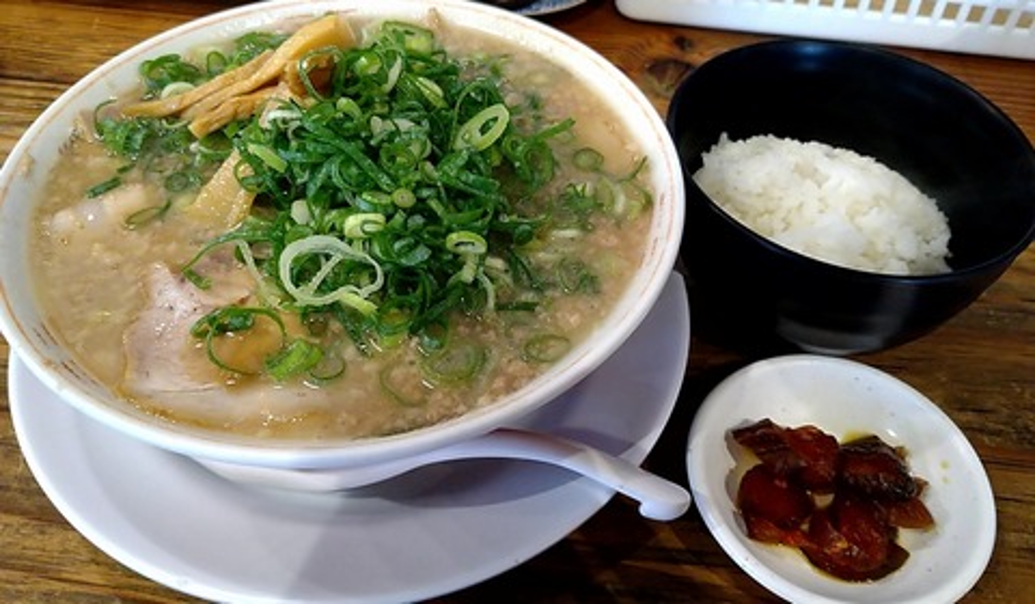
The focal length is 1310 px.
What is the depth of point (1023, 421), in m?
0.438
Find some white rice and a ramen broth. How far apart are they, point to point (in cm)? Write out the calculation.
White rice: pixel (826, 203), depth ~ 47.5 cm
Ramen broth: pixel (371, 387), depth ~ 36.7 cm
Gap across the image ~ 16.4 cm
Depth gap = 47.5 - 36.7 = 10.8 cm
Total distance = sqrt(gap across the image**2 + depth gap**2) = sqrt(16.4**2 + 10.8**2) = 19.6 cm
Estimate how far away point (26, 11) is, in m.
0.609
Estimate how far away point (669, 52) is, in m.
0.600
